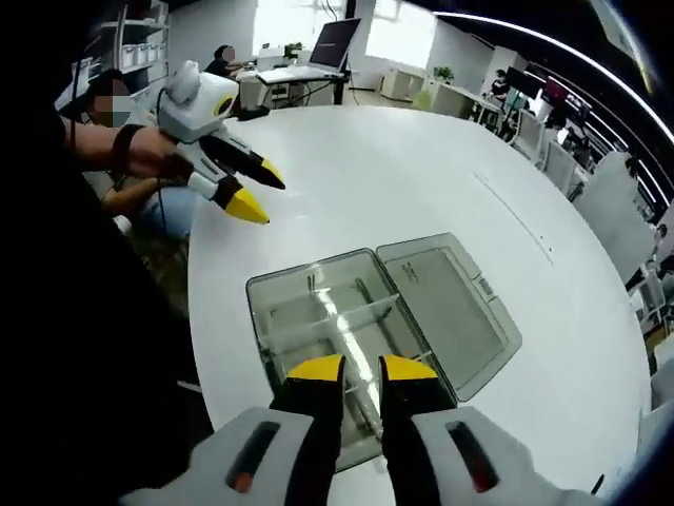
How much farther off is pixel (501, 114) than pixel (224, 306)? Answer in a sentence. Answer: How much farther pixel (501, 114) is than pixel (224, 306) from the camera: 100.6 in.
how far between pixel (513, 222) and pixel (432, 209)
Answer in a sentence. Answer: Pixel (513, 222) and pixel (432, 209) are 7.9 in apart.
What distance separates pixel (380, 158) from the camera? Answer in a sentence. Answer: From where the picture was taken, pixel (380, 158) is about 16.4 in away.
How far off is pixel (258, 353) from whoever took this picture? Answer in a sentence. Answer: Along the camera's viewing axis, pixel (258, 353) is 7.0 in out.
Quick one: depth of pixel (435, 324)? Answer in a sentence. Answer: Pixel (435, 324) is at a depth of 7.8 in.
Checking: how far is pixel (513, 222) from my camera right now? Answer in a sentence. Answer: In camera coordinates, pixel (513, 222) has a depth of 14.4 in.
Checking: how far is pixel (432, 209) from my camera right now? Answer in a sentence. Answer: From the lens, pixel (432, 209) is about 13.3 in away.
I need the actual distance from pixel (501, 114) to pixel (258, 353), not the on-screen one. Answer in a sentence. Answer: Pixel (258, 353) lies at a distance from pixel (501, 114) of about 183.2 in.
